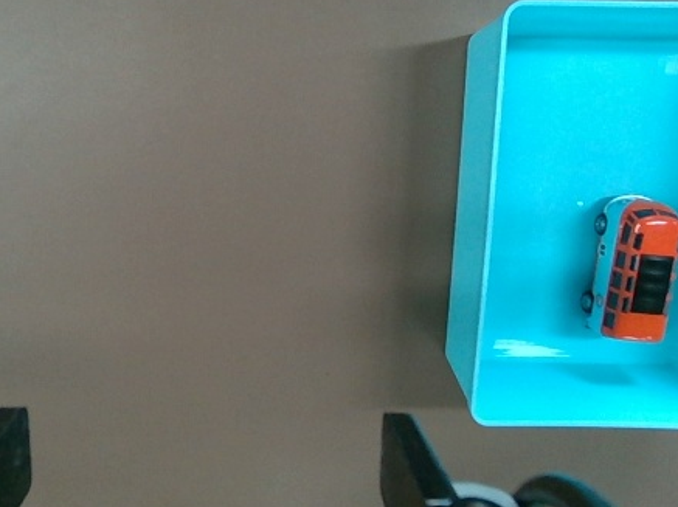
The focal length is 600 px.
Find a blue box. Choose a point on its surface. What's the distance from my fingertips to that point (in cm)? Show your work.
Where the fingertips would meet: at (210, 424), depth ~ 16.4 cm
Blue box: at (596, 101), depth ~ 51.4 cm
Forward = object depth - fingertip depth = 51.4 - 16.4 = 35.0 cm
Right of the fingertips ~ 30.9 cm
Down from the fingertips ~ -15.0 cm
Distance = sqrt(forward**2 + right**2 + down**2) = sqrt(35.0**2 + 30.9**2 + (-15.0)**2) = 49.0 cm
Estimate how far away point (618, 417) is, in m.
0.451
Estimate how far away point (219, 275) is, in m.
0.548
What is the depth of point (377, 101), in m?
0.522
